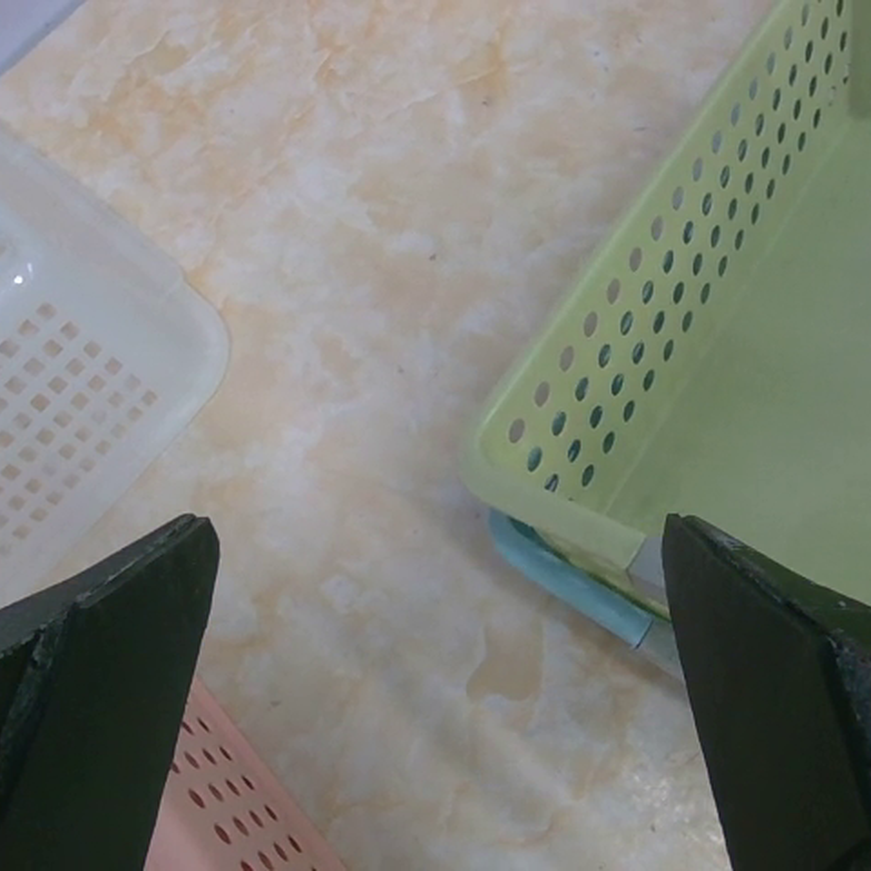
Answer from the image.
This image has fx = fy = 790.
Prompt: Which way should I slide the crop box to centre the pink basket located at (233,826), right or left?
Response: left

Prompt: Sliding the camera sideways to centre the pink basket located at (233,826), which way should it move, left or right?
Response: left

